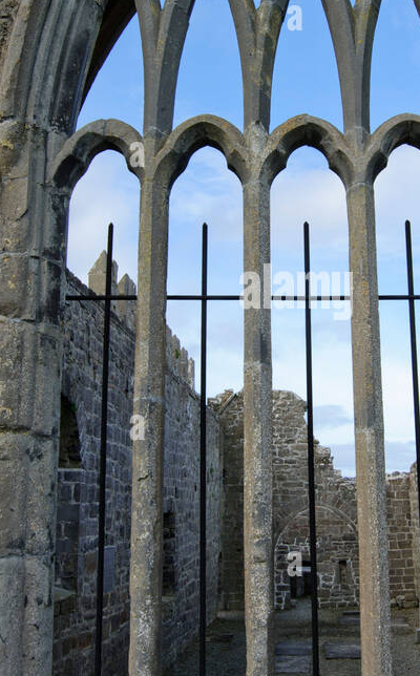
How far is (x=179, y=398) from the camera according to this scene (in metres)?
11.4

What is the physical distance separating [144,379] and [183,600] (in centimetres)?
894

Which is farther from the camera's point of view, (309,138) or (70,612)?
(70,612)

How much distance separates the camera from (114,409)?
8.20 meters

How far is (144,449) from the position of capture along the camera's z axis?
2.56m

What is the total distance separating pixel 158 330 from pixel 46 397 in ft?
1.44

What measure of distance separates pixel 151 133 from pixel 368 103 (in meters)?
0.81

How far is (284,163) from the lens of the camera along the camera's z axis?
9.28 ft

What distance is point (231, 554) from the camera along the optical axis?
49.4 feet

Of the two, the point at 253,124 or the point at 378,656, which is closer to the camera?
the point at 378,656

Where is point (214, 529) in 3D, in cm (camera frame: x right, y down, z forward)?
(12, 368, 1479)

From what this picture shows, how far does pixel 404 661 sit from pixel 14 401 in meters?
7.66

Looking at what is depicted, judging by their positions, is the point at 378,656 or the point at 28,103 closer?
the point at 378,656

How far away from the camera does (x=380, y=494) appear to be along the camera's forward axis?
2.50 meters

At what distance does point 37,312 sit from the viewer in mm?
2701

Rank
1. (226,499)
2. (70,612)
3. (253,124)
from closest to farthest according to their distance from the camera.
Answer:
(253,124)
(70,612)
(226,499)

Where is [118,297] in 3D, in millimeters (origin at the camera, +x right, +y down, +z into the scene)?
(-337, -152, 2945)

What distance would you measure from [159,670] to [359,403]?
1.11 meters

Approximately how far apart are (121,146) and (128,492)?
632cm

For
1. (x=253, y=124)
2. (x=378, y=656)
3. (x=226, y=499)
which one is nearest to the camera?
(x=378, y=656)

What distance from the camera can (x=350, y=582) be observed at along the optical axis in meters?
14.7

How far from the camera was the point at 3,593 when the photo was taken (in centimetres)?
249

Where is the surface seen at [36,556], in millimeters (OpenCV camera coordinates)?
(-557, 713, 2577)
